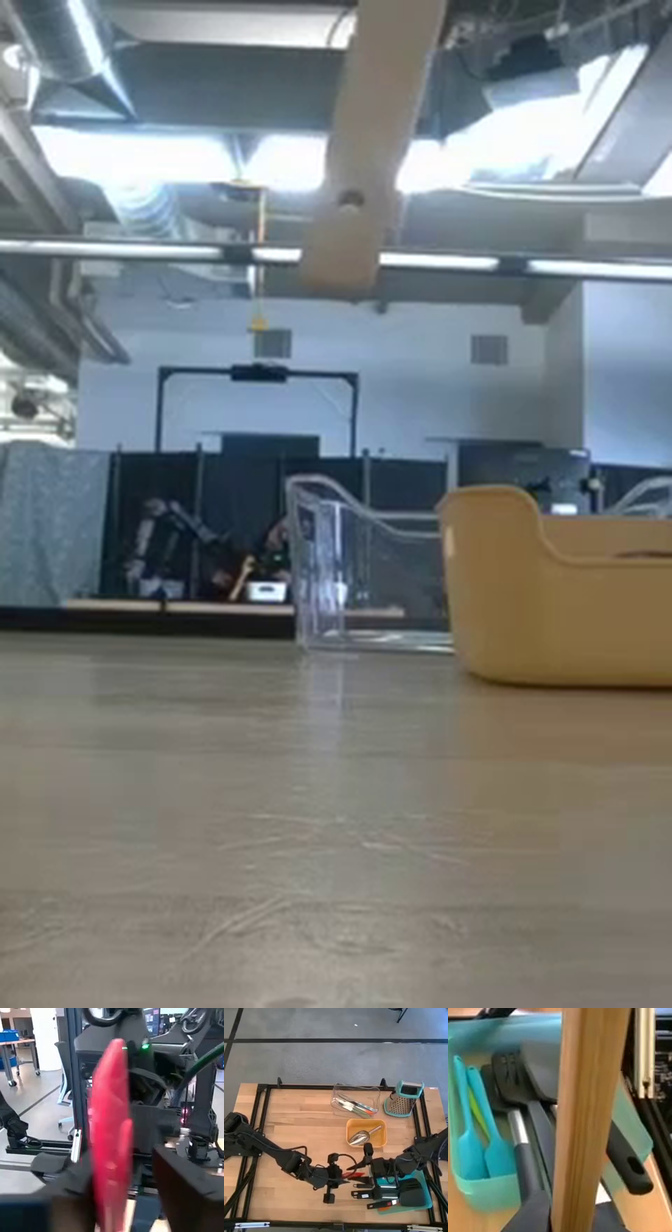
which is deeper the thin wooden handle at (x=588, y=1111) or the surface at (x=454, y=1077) the surface at (x=454, y=1077)
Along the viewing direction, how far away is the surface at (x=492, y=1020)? 46.8 centimetres
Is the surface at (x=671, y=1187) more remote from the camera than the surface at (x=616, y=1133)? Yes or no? yes
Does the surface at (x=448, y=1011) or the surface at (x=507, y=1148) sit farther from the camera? the surface at (x=448, y=1011)
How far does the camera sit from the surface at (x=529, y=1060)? 45.4 centimetres
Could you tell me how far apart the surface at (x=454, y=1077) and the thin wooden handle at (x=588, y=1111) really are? 38.8 centimetres
